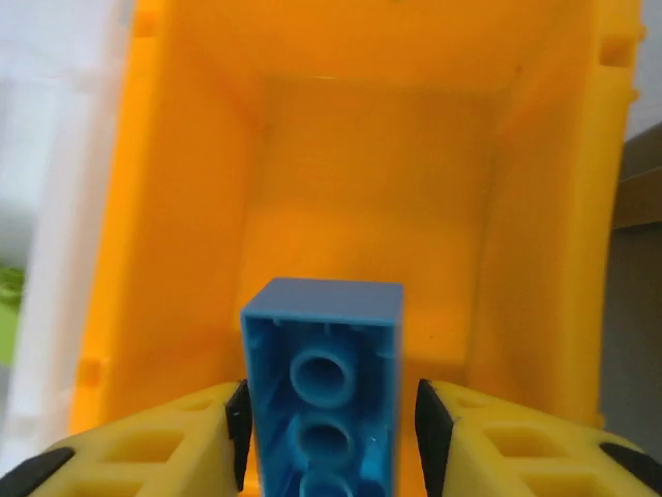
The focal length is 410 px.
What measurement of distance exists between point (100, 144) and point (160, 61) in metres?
0.10

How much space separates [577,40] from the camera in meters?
0.10

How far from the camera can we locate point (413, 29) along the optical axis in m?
0.12

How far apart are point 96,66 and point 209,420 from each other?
187 millimetres

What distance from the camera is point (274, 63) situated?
6.13 inches

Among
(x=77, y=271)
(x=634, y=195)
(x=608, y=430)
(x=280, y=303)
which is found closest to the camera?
(x=280, y=303)

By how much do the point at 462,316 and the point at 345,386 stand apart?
3.52 inches

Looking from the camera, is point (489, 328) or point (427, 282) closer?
point (489, 328)

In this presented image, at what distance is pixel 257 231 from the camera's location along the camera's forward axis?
0.17 meters

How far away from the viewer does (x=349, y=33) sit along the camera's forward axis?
5.13 inches

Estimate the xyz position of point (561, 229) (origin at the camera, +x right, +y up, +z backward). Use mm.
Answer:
(56, 5, -96)

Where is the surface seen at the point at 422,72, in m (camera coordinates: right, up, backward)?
(0.036, 0.066, -0.150)

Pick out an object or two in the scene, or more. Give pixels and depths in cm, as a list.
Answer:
- blue brick [323, 383]: 9.1 cm

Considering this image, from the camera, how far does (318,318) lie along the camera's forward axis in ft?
0.27

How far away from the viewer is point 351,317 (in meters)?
0.08

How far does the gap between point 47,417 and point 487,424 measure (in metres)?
0.20

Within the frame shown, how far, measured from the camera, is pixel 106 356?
0.10 m

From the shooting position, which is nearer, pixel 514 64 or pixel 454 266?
pixel 514 64
